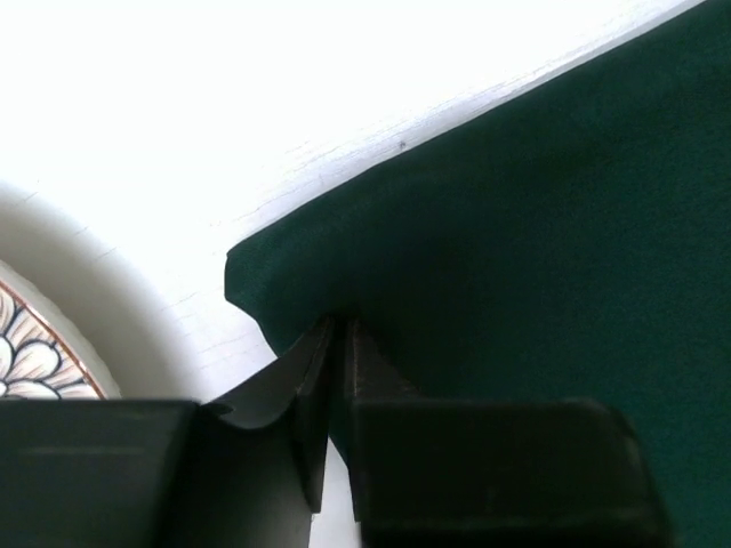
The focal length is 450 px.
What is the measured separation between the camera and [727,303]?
0.13m

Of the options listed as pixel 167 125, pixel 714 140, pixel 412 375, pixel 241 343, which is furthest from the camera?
pixel 241 343

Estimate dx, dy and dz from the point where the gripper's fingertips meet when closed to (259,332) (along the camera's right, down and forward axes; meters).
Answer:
(-0.029, 0.003, 0.010)

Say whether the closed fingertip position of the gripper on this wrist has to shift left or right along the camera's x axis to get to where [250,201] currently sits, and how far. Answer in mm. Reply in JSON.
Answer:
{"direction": "left", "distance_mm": 28}

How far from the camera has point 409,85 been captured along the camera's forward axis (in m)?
0.12

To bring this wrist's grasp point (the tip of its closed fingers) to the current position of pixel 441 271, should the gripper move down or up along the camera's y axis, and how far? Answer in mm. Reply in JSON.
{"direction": "up", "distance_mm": 19}

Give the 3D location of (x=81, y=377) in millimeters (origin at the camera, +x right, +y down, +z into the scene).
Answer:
(-108, 39, 174)

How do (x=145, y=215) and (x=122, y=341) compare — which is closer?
(x=145, y=215)

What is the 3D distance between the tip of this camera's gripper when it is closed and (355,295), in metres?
0.01

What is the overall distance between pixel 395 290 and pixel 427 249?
0.055 ft

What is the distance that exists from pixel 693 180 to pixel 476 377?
0.08 m

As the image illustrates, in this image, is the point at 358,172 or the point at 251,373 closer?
the point at 251,373

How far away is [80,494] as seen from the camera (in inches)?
1.36

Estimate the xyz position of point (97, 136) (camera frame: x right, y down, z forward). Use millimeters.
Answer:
(-84, -46, 144)

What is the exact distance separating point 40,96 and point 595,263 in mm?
181

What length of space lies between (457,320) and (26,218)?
0.15 m

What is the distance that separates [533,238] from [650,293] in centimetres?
3.9

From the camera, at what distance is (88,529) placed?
34 millimetres

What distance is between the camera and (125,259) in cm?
15.9

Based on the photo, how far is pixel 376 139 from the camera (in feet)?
0.42

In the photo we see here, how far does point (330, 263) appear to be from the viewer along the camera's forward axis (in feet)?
0.46

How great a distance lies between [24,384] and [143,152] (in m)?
0.11

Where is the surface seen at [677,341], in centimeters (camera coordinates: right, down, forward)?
(9.8, 1.9, 13.6)

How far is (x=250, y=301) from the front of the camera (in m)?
0.15

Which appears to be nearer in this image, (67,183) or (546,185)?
(546,185)

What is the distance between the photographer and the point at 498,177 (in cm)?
12.6

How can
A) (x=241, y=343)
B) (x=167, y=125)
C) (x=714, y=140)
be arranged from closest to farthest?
1. (x=714, y=140)
2. (x=167, y=125)
3. (x=241, y=343)
